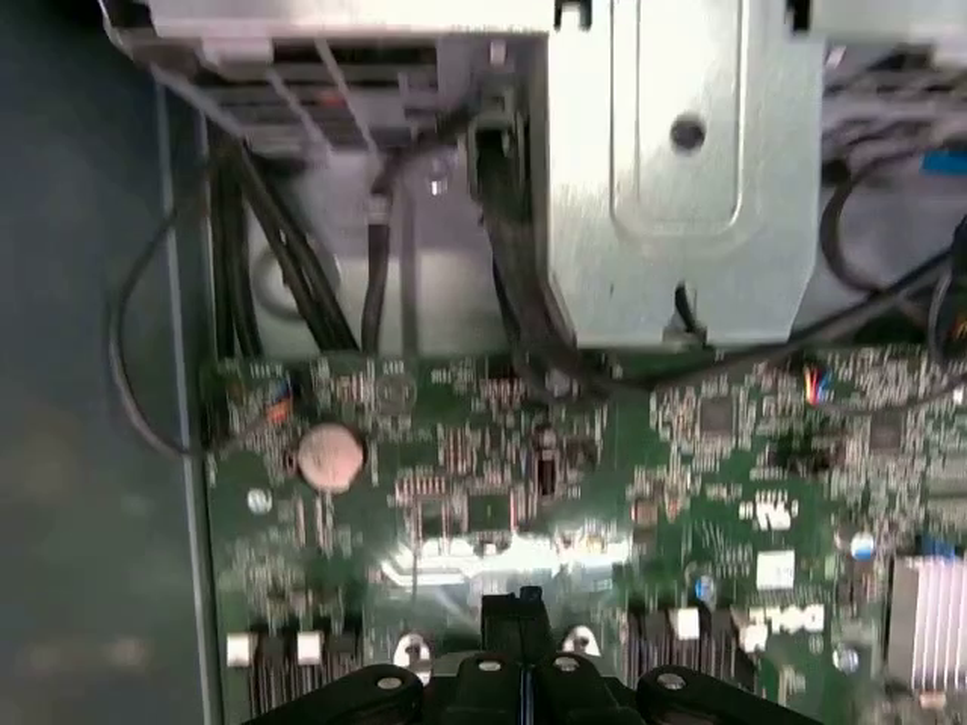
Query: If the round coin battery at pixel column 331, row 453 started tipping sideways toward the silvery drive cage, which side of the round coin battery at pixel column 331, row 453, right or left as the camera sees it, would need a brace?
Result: Right
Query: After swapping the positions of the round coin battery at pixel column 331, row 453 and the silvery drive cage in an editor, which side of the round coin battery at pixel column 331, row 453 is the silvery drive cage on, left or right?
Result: Left
